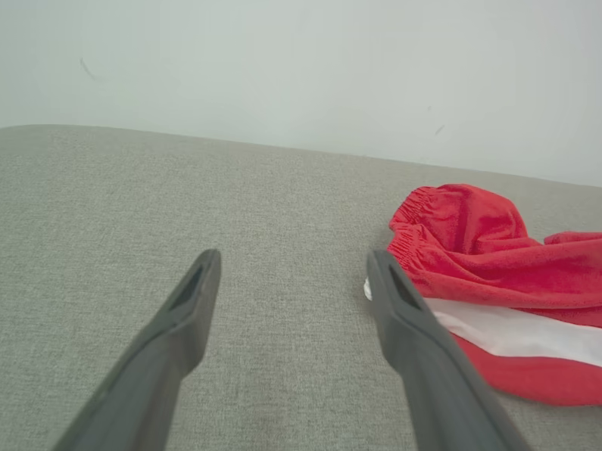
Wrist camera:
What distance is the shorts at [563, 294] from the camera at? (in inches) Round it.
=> around 9 inches
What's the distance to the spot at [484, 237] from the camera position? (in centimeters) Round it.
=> around 27 centimeters
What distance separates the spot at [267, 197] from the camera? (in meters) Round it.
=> around 0.34 meters
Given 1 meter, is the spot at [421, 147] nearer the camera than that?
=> yes
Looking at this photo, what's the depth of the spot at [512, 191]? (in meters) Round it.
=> around 0.45 meters
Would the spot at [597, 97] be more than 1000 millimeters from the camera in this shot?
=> no
